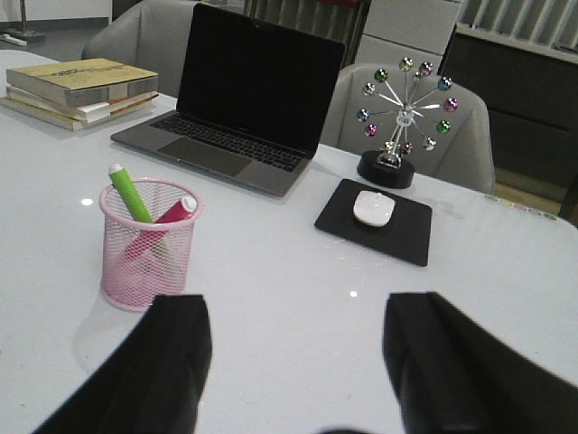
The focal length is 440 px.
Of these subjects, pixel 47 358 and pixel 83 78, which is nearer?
pixel 47 358

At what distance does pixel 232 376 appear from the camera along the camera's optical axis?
1.249ft

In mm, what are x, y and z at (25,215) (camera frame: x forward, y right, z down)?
(512, -297, 10)

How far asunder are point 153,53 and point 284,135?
0.610 metres

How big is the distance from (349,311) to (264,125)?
47.8 cm

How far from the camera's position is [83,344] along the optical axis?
37.7cm

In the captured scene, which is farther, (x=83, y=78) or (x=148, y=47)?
(x=148, y=47)

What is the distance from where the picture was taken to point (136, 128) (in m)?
0.771

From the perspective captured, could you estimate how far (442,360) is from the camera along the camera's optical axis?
8.8 centimetres

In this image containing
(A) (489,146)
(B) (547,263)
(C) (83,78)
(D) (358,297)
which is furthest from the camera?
(A) (489,146)

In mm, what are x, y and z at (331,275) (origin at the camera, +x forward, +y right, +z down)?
(538, 55, 83)

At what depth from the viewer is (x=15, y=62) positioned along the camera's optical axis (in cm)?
97.4

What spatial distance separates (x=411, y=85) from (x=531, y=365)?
3.594 feet

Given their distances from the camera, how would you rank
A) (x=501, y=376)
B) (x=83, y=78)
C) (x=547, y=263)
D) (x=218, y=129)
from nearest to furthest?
1. (x=501, y=376)
2. (x=547, y=263)
3. (x=83, y=78)
4. (x=218, y=129)

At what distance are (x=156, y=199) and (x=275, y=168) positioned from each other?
325 millimetres

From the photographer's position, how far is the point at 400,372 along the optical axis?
0.101m

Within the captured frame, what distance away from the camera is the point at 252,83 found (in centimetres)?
84.7

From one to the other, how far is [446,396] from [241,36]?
0.834 meters

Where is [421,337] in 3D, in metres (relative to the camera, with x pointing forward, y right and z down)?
(0.095, 0.029, 0.028)

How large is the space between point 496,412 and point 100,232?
19.87 inches

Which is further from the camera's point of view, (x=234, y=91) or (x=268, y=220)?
(x=234, y=91)

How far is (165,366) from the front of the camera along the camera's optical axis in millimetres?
87

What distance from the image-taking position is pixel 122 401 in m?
0.077
